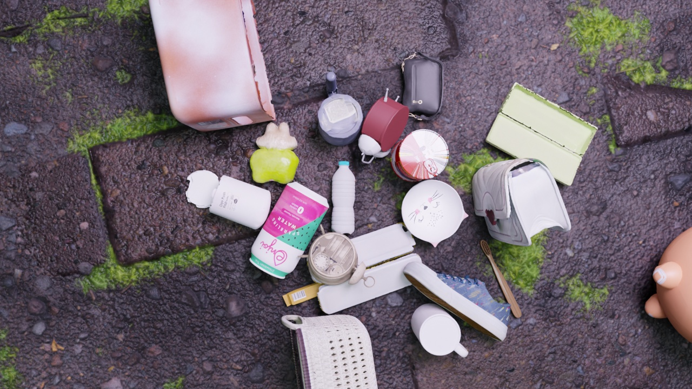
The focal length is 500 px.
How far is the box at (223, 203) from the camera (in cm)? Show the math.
Endpoints: (186, 178), (269, 208)
True size ≈ 16.3 cm
Size in pixels = √((269 − 186)² + (208 − 178)²) = 88 px
Depth = focal length × true size / size in pixels = 500 × 16.3 / 88 = 92.6 cm
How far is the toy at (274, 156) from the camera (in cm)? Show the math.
Endpoints: (281, 122), (281, 184)
True size ≈ 11.7 cm
Size in pixels = 184 − 122 = 62 px
Depth = focal length × true size / size in pixels = 500 × 11.7 / 62 = 94.4 cm
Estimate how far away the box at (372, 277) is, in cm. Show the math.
Endpoints: (317, 295), (420, 258)
True size ≈ 20.7 cm
Size in pixels = √((420 − 317)² + (295 − 258)²) = 109 px
Depth = focal length × true size / size in pixels = 500 × 20.7 / 109 = 95.0 cm
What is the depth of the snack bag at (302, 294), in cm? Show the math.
Endpoints: (282, 298), (321, 284)
True size ≈ 7.8 cm
Size in pixels = √((321 − 282)² + (298 − 284)²) = 41 px
Depth = focal length × true size / size in pixels = 500 × 7.8 / 41 = 95.1 cm
